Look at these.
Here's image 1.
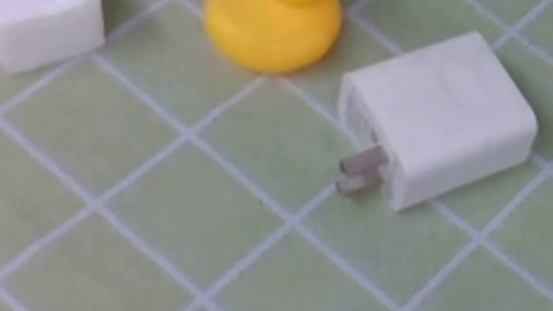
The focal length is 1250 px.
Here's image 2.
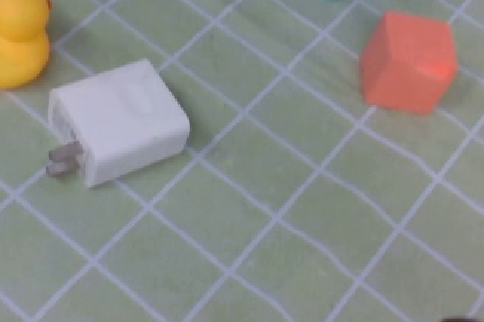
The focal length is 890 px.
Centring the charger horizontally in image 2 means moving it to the right.
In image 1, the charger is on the right.
